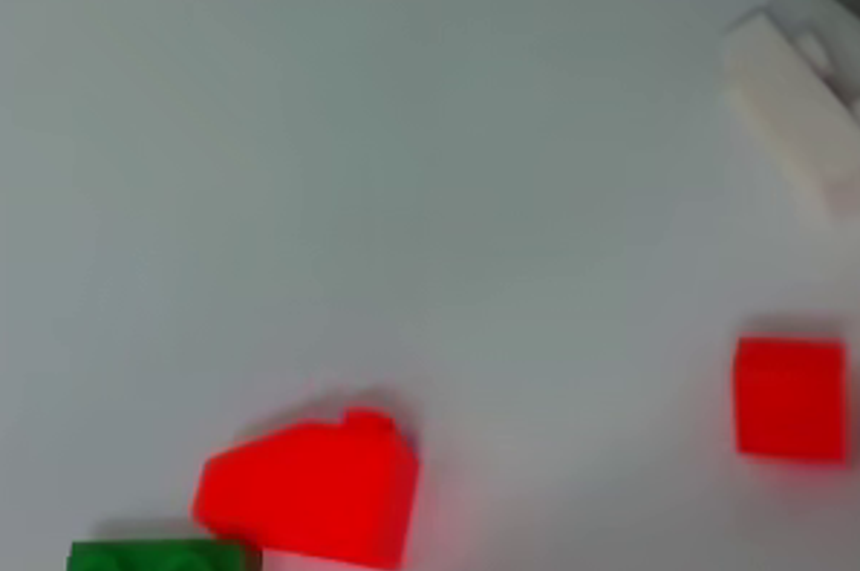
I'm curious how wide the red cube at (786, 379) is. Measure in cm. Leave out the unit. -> 1.6
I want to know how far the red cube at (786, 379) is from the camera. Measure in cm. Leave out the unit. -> 26.3
